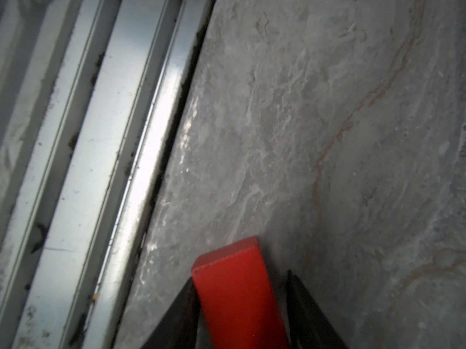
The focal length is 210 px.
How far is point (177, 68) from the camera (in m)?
0.098
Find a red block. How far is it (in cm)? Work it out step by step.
Location: (231, 278)
Edges: (205, 318), (274, 297)
Size in the image = sqrt((274 - 205)^2 + (318 - 297)^2) = 72 px
Actual size ≈ 2.7 cm
Depth = focal length * actual size / size in the image = 210 * 2.7 / 72 = 7.9 cm
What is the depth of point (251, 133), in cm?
9.8
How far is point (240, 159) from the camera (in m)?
0.097
